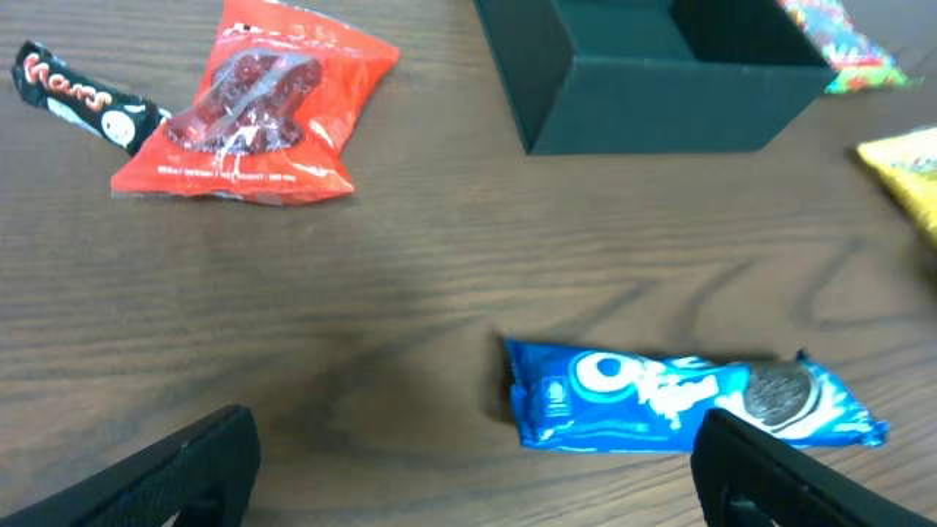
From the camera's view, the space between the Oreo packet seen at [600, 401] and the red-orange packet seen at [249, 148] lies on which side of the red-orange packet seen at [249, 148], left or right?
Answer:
Right.
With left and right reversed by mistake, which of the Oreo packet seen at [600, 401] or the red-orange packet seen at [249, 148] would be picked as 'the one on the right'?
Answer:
The red-orange packet.
